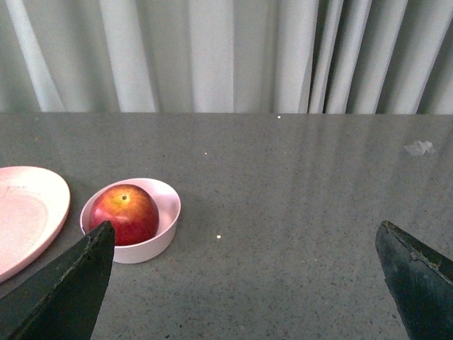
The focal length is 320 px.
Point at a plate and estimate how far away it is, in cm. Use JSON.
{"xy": [16, 206], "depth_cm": 45.2}
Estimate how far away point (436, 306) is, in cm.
7.6
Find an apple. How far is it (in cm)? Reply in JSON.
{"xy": [124, 205], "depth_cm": 35.5}
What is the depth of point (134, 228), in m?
0.354
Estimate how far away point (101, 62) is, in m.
0.700
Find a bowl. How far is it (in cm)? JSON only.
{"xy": [166, 198], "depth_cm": 41.9}
